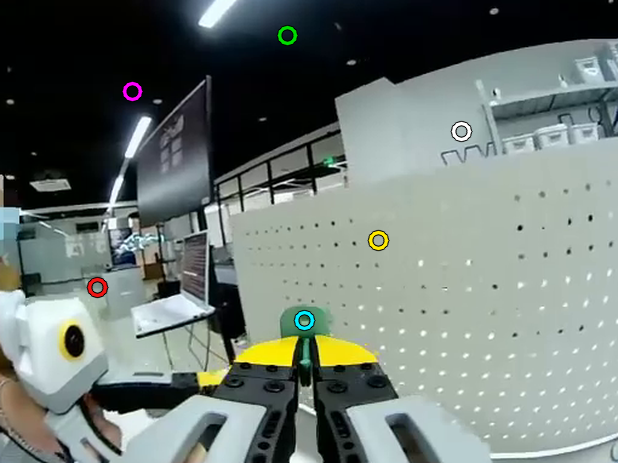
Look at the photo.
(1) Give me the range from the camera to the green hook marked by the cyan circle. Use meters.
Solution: 0.12
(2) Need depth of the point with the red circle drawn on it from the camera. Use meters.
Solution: 3.78
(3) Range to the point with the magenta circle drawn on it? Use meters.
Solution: 2.04
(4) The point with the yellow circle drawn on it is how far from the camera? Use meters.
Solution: 0.27
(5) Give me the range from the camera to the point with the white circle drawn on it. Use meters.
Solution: 2.14
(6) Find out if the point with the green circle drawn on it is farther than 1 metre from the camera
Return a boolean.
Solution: true
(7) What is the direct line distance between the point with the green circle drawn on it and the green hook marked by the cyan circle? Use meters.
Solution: 2.54
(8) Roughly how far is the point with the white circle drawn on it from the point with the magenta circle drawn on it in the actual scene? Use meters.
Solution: 3.58
